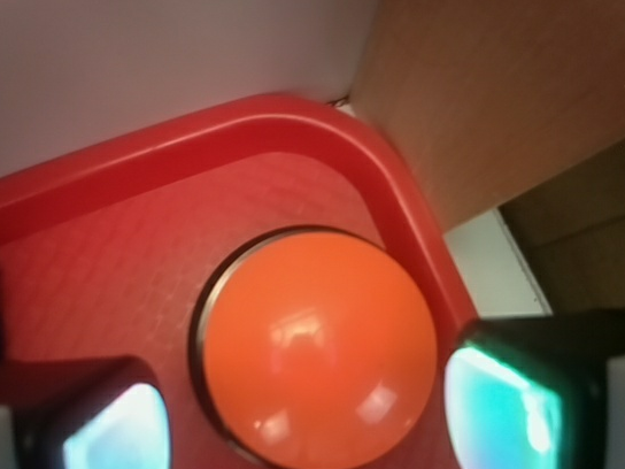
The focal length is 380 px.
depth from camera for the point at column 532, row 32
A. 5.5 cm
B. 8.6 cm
B

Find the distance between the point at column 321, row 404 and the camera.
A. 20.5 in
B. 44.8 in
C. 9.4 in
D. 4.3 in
D

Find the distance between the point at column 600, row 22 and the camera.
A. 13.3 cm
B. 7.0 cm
B

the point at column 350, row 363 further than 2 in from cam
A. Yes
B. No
A

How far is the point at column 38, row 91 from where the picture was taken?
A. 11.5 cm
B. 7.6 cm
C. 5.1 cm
A

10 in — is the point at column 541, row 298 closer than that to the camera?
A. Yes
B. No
A

